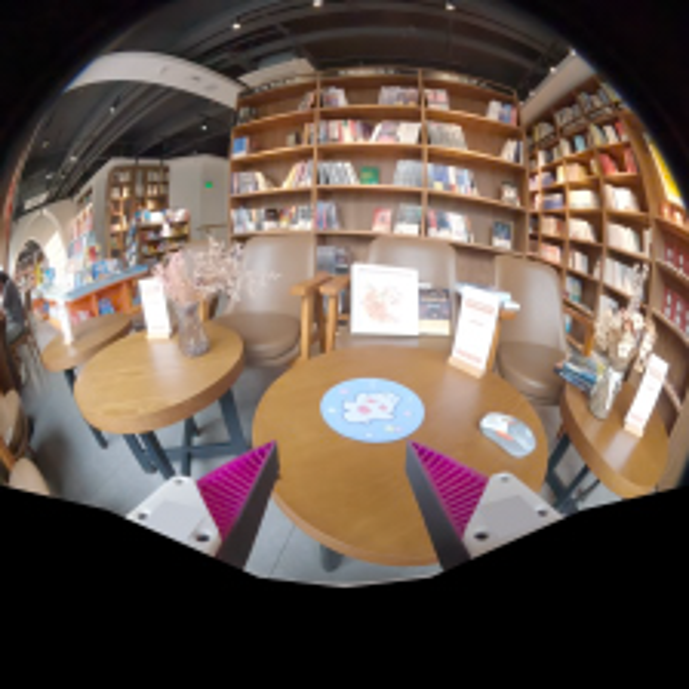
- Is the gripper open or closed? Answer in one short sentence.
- The gripper is open.
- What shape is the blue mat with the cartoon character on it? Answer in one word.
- Round
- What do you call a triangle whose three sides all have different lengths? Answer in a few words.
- A scalene triangle
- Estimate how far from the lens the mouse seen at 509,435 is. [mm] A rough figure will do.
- Roughly 392 mm from the viewpoint.
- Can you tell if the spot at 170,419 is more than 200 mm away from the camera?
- yes
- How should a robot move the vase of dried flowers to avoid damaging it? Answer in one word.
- Gently
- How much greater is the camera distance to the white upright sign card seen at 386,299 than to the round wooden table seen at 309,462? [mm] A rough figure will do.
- Around 722 mm, I think.
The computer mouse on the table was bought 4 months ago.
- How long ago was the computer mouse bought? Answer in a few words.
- 4 months ago
